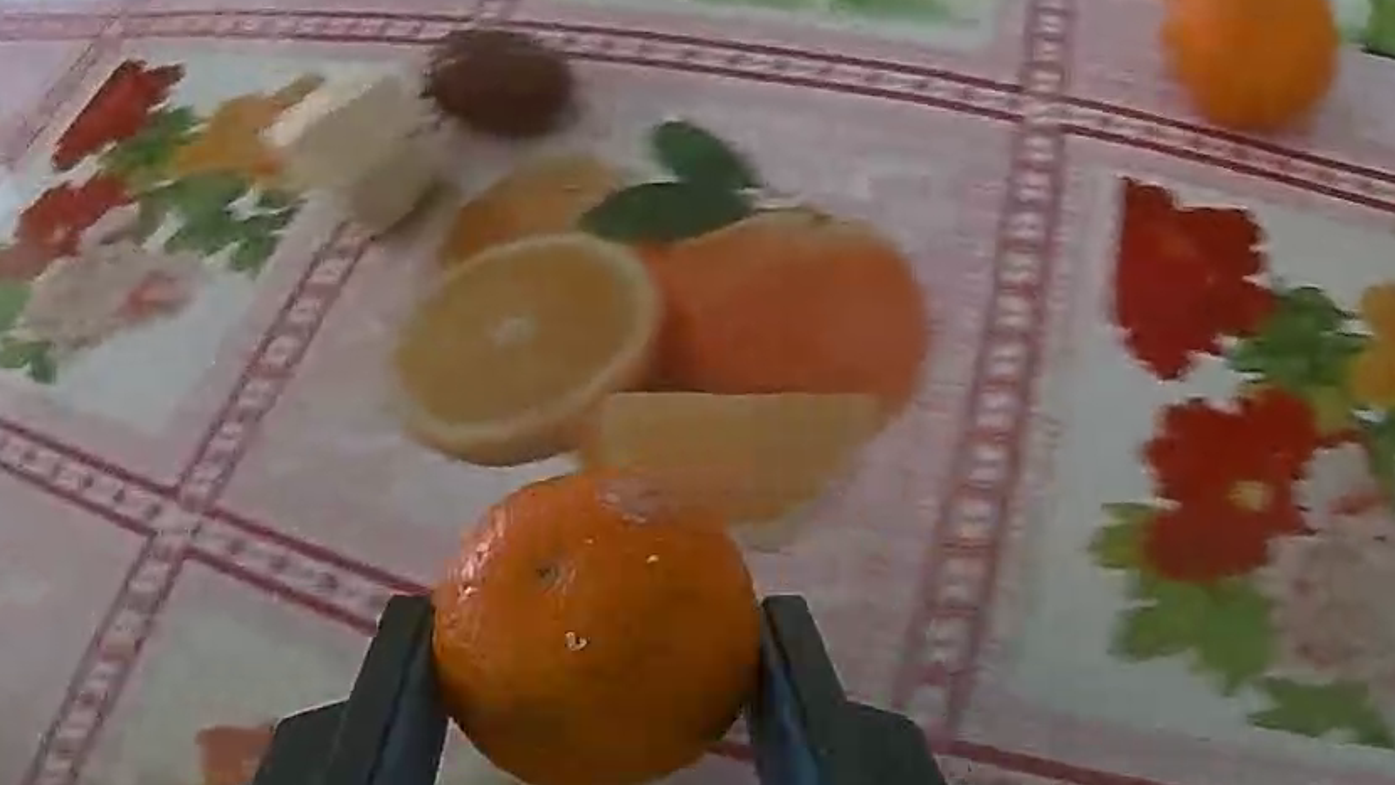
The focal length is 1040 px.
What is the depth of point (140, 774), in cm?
14.1
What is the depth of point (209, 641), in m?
0.153
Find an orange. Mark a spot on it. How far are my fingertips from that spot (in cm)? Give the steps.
Where the fingertips would meet: at (591, 644), depth ≈ 12.9 cm
Orange: at (595, 622), depth ≈ 10.1 cm
Forward = object depth − fingertip depth = 10.1 − 12.9 = -2.8 cm
Right of the fingertips ≈ 0.0 cm
Down from the fingertips ≈ -1.0 cm
Straight-line distance = √(forward² + right² + down²) = √((-2.8)² + 0.0² + (-1.0)²) = 3.0 cm
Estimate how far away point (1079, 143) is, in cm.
17.2
